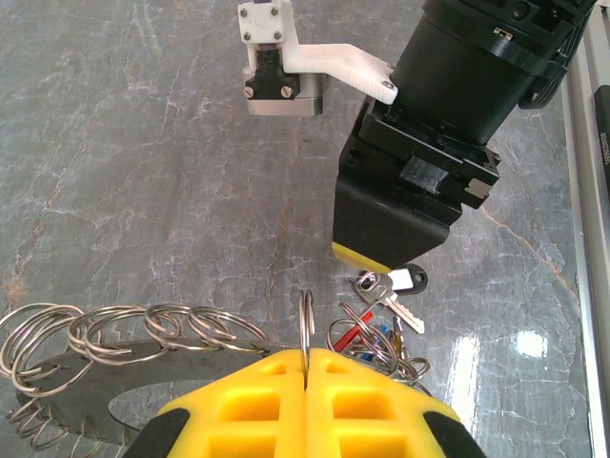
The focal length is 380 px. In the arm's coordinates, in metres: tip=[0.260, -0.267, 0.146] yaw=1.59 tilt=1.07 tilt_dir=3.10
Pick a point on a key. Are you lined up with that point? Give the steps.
Key: pixel (374, 286)
Going straight down, the gripper lands at: (283, 434)
Error right in the picture ≈ 0.059 m
Error up in the picture ≈ 0.089 m
Picture right, in the arm's axes = (cos(yaw), sin(yaw)) = (cos(1.59), sin(1.59)) = (-0.019, 1.000)
Picture up, in the arm's axes = (-sin(yaw), cos(yaw)) = (-1.000, -0.019)
Move = error right × picture right + error up × picture up = 0.059 × (-0.019, 1.000) + 0.089 × (-1.000, -0.019) = (-0.090, 0.057) m
Target = tip + move = (0.260, -0.267) + (-0.090, 0.057) = (0.170, -0.210) m
Length of the move = √((-0.090)² + 0.057²) = 0.107 m
Lined up (within 0.02 m)? 0.107 ≥ 0.02, so no
